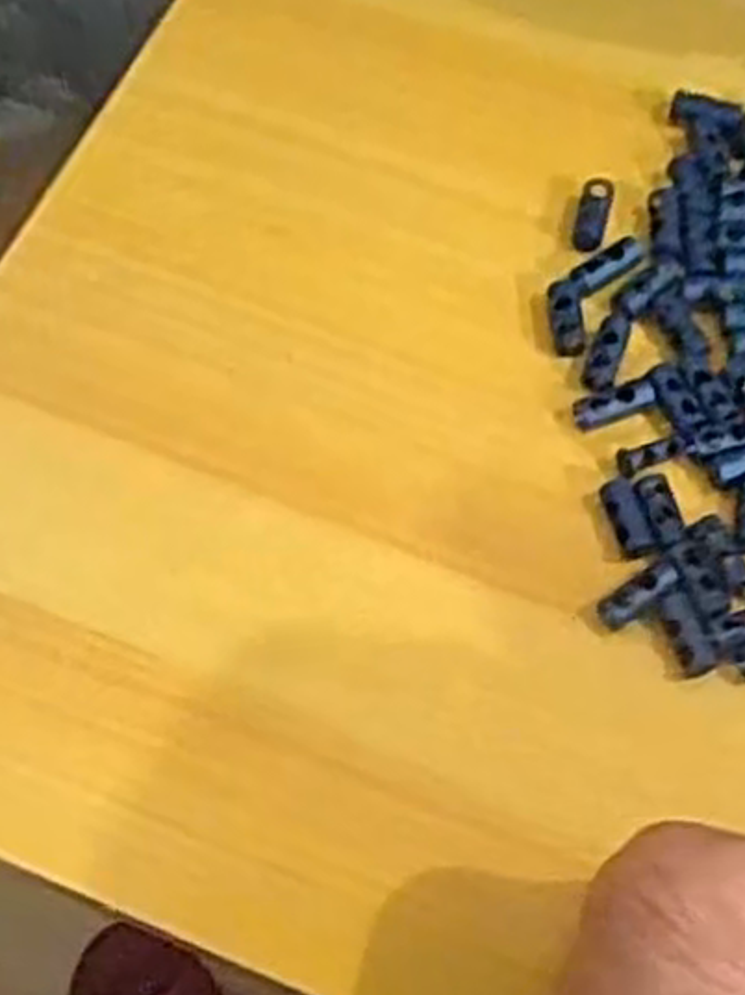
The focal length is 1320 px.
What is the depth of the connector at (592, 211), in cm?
33.6
